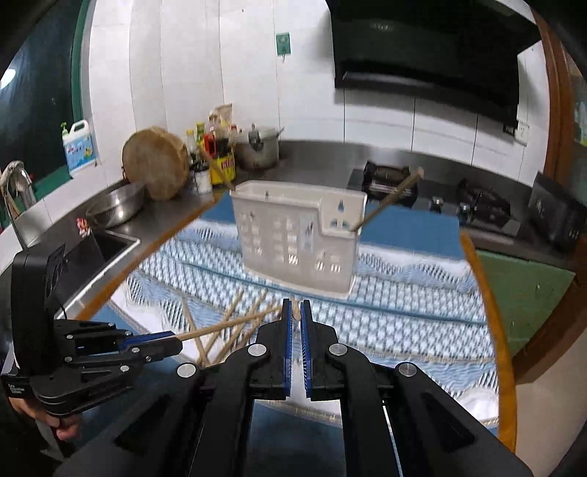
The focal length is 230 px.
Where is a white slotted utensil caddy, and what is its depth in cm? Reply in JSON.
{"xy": [298, 242], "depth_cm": 30.8}
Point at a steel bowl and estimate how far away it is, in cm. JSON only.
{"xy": [113, 209], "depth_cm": 59.6}
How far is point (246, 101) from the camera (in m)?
0.996
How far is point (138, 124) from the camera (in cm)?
77.4
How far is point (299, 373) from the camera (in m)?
0.244
